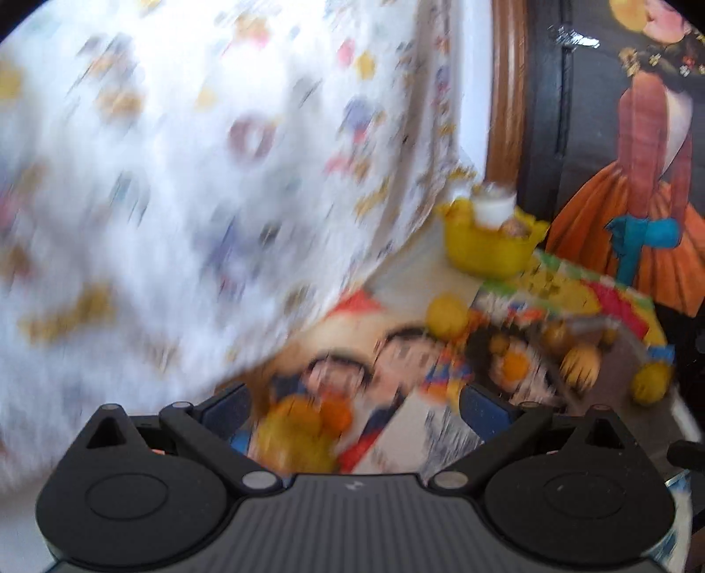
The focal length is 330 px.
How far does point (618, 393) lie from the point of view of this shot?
About 31 centimeters from the camera.
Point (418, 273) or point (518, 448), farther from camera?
The farther one is point (418, 273).
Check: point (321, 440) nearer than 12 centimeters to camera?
No
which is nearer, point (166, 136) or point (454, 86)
Going with point (166, 136).
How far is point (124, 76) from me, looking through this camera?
Roughly 12 centimeters from the viewpoint.
